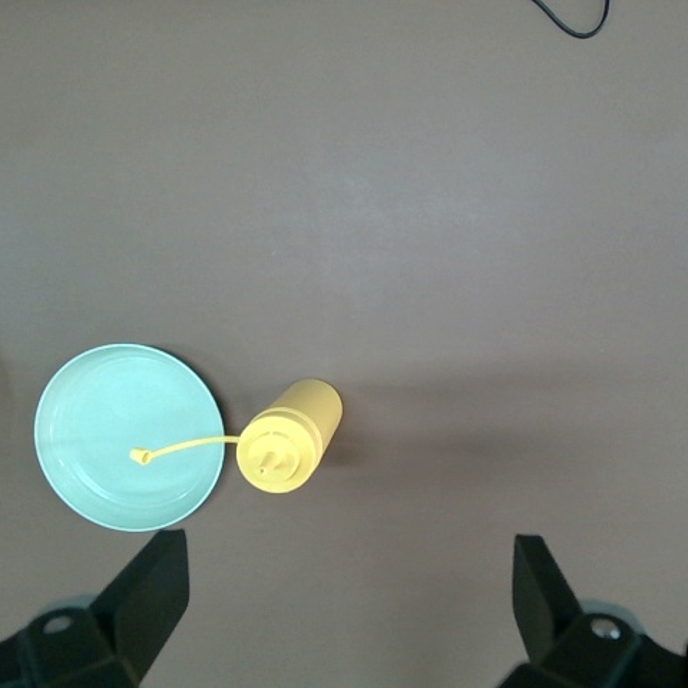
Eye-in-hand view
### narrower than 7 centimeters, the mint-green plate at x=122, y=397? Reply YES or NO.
NO.

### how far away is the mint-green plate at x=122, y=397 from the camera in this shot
579 millimeters.

